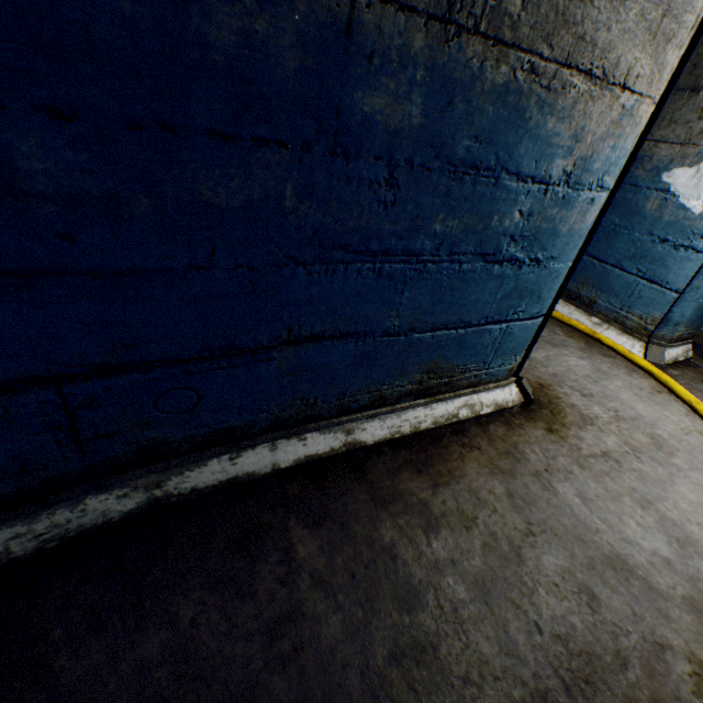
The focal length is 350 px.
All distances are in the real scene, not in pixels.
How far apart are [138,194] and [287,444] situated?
1090 mm

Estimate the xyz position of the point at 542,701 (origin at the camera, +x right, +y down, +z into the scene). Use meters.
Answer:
(0.58, 1.06, 1.06)

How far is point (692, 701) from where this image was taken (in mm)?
1122

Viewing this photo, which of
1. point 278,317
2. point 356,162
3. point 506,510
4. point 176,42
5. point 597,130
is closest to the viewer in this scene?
point 176,42

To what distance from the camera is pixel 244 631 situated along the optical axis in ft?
3.55

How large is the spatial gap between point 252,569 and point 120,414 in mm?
691

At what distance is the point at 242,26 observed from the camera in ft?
2.49

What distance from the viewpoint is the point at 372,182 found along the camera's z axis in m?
1.09

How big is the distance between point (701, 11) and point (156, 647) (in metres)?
2.78

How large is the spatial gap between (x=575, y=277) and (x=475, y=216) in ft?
9.41

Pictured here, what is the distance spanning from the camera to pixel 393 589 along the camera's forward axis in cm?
125

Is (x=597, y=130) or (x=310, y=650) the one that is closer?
(x=310, y=650)

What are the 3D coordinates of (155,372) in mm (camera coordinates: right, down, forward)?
(-618, 68, 1108)

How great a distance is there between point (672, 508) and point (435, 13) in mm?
2341

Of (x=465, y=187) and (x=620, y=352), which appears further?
(x=620, y=352)

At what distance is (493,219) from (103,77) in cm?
126

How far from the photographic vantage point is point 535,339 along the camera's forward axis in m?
2.06

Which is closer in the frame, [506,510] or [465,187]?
[465,187]

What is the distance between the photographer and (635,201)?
304 cm

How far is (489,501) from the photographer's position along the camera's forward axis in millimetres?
1623

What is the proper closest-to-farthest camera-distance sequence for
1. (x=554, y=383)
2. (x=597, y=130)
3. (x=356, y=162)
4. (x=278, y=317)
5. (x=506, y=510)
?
1. (x=356, y=162)
2. (x=278, y=317)
3. (x=597, y=130)
4. (x=506, y=510)
5. (x=554, y=383)

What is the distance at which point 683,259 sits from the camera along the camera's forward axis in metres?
2.80

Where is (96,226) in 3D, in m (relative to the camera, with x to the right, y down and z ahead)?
(-0.60, -0.29, 0.83)
